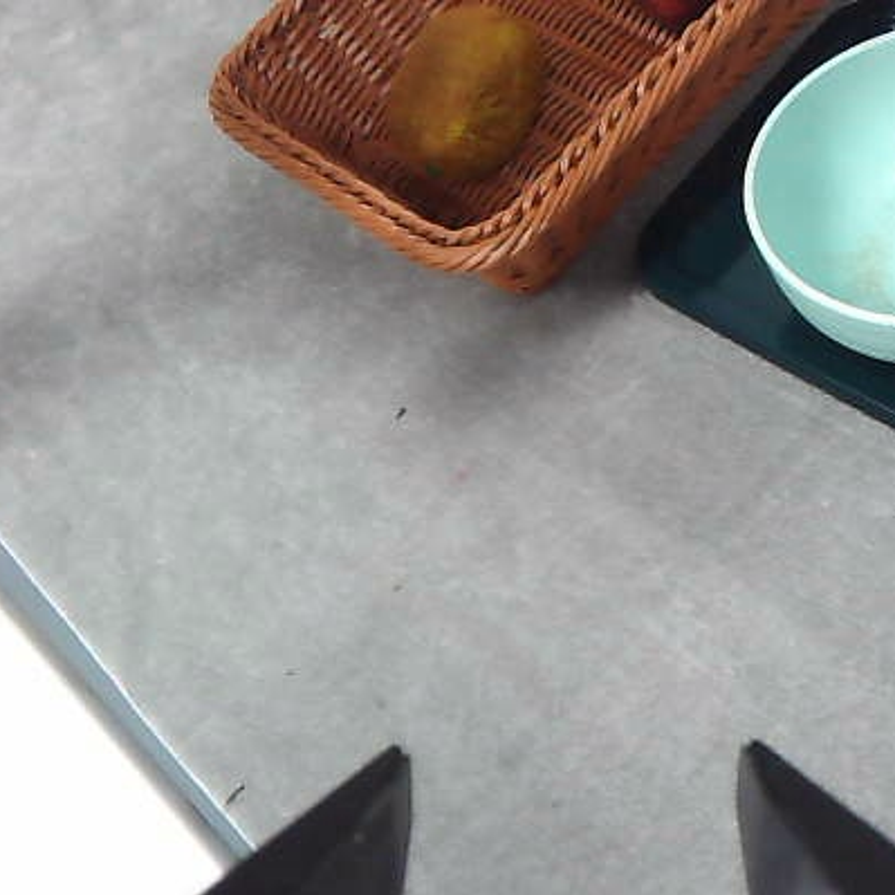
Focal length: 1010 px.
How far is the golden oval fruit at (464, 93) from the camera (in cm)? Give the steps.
Physical span ≈ 6.0 cm
Opposite edges: (397, 67), (535, 120)
Span in pixels = √((535 − 397)² + (120 − 67)²) = 148 px
Distance from the camera = focal length × physical span ÷ span in pixels = 1010 × 6.0 ÷ 148 = 40.9 cm
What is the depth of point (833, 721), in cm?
31.3
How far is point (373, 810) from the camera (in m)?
0.10
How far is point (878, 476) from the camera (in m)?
0.34
